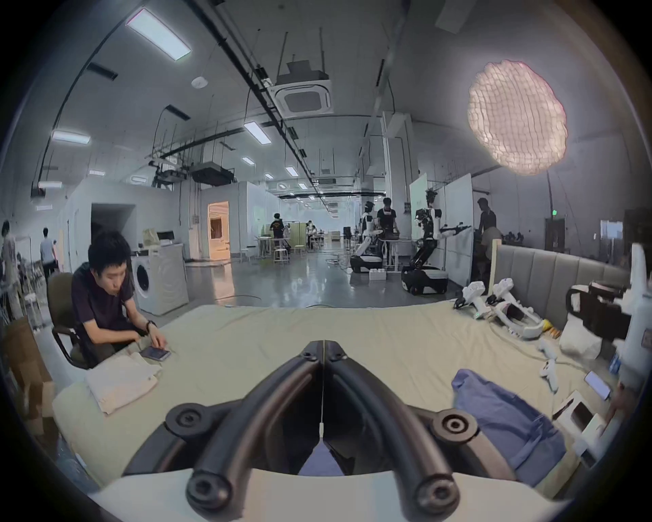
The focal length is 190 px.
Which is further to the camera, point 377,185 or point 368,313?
point 377,185

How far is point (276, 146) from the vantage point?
5.864 m

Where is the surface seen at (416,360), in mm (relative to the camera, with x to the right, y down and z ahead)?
(307, 336, 554)

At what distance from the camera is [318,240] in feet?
22.719

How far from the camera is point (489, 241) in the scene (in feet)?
8.594

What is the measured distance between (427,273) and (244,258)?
19.090 ft

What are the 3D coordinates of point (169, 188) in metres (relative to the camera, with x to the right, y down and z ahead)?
(-5.975, -2.800, 5.383)

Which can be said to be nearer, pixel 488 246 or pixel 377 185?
pixel 488 246

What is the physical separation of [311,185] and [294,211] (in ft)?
4.138

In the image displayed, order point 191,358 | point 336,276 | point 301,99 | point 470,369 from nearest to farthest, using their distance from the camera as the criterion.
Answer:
point 470,369 → point 191,358 → point 301,99 → point 336,276

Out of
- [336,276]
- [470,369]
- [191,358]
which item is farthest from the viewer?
[336,276]

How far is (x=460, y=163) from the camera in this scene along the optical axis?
575.8 cm

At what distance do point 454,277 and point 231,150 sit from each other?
25.525 feet

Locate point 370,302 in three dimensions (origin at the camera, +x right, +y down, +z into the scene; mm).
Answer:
(574, 539, 2430)

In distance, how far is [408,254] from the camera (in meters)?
4.507

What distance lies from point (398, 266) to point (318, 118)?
5359 millimetres

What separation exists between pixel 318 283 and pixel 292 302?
1054mm

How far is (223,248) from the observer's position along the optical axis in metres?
6.854

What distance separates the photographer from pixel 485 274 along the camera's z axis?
273.3 centimetres

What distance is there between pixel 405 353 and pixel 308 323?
0.463 m

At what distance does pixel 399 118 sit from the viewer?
10.833 feet

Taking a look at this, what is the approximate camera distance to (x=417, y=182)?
3.798m
